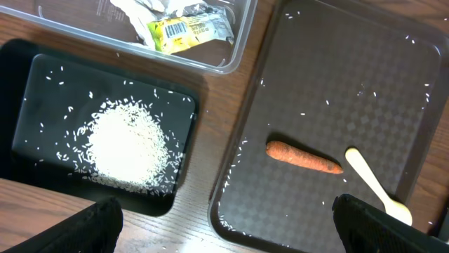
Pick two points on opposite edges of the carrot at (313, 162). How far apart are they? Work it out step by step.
Real size: about 13.2 cm
Opposite edges: (265, 145), (341, 173)
Size in the image = sqrt((341 - 265)^2 + (173 - 145)^2) = 81 px
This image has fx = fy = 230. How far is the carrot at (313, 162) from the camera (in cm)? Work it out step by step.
Distance = focal length * real size / size in the image = 230 * 13.2 / 81 = 37.5 cm
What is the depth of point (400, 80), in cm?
35.9
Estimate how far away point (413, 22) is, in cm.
35.3
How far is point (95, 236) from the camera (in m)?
0.078
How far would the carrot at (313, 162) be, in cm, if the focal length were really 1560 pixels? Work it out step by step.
Distance = focal length * real size / size in the image = 1560 * 13.2 / 81 = 254.2 cm
